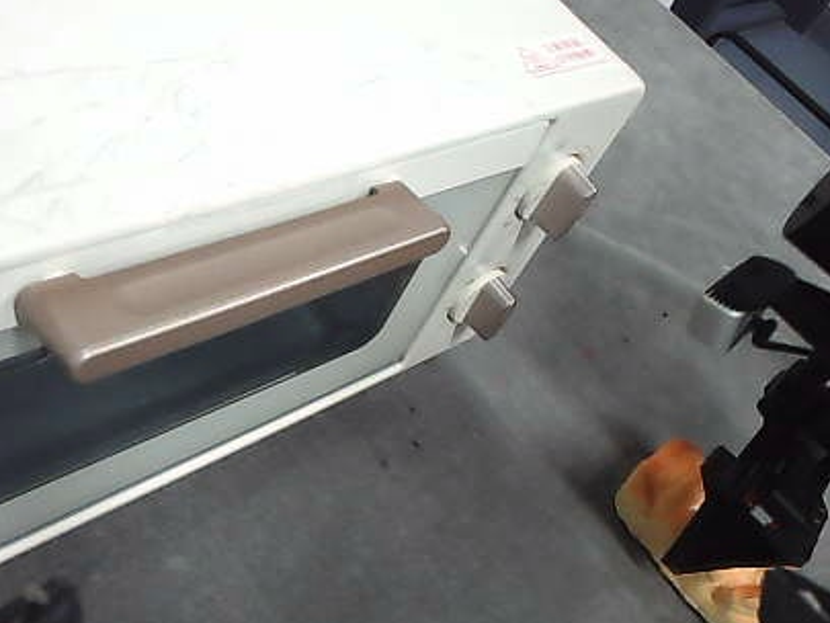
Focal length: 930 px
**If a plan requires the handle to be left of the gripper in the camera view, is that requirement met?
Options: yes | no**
yes

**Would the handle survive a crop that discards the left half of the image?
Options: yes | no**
no

